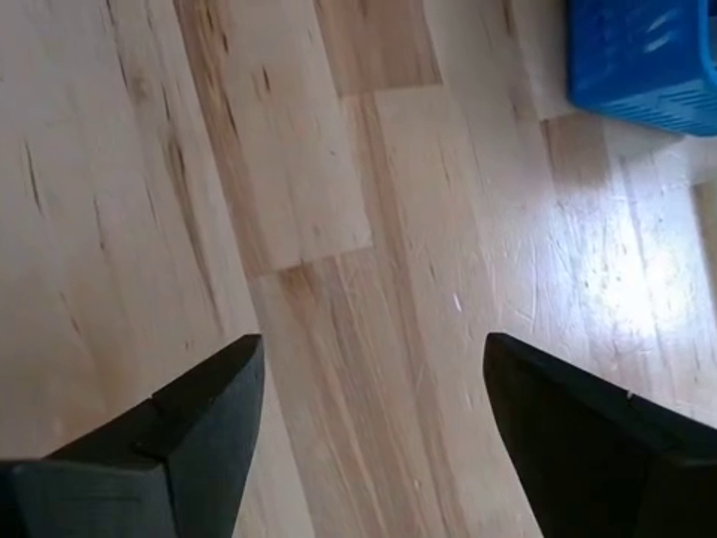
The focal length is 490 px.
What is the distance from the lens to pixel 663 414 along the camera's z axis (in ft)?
0.228

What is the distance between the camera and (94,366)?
116 millimetres

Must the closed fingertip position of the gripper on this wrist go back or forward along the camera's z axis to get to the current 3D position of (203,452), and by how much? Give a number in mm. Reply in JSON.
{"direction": "back", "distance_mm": 41}

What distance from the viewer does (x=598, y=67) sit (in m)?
0.189

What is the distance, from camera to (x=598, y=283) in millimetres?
208

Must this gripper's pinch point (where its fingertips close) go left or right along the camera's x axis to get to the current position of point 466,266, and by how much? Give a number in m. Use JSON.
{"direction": "right", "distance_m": 0.034}

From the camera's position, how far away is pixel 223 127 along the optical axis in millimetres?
136

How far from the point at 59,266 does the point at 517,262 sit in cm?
15.2

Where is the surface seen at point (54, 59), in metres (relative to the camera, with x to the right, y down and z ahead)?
(-0.076, -0.053, 0.116)

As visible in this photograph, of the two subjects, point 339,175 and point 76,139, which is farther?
point 339,175

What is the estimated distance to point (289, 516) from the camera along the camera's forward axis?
0.137m

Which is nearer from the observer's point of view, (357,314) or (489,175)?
(357,314)

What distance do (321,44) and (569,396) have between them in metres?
0.127

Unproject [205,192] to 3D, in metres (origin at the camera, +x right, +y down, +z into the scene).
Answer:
(-0.043, -0.021, 0.132)

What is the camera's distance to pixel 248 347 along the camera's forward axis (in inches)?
3.80

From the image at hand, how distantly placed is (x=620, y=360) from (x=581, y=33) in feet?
0.444

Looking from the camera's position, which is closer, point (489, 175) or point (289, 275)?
point (289, 275)

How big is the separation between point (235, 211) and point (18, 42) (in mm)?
66

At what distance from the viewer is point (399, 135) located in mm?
165

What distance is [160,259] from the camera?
0.411ft

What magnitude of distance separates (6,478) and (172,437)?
0.093 feet

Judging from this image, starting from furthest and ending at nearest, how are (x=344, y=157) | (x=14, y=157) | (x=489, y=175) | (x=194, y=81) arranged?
1. (x=489, y=175)
2. (x=344, y=157)
3. (x=194, y=81)
4. (x=14, y=157)

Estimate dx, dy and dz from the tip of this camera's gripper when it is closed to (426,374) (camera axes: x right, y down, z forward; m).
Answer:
(0.018, 0.016, 0.053)

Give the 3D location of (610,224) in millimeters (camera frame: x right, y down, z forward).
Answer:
(109, -19, 215)

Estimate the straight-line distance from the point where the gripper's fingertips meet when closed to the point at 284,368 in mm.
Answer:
41

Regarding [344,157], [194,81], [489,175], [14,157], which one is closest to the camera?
[14,157]
